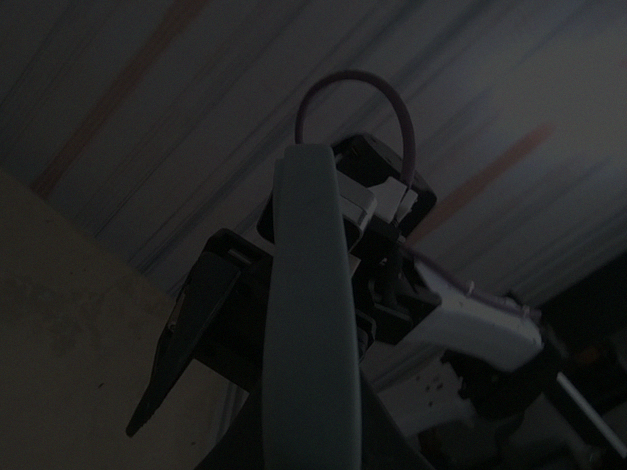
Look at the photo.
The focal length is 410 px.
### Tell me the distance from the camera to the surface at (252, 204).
~728 millimeters

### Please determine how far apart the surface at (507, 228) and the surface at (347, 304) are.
~782 millimeters

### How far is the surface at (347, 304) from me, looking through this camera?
~68 millimeters

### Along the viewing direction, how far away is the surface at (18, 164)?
~680 millimeters

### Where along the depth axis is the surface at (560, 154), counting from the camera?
~706 millimeters

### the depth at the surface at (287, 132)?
~676 millimeters

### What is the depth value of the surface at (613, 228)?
~774 millimeters

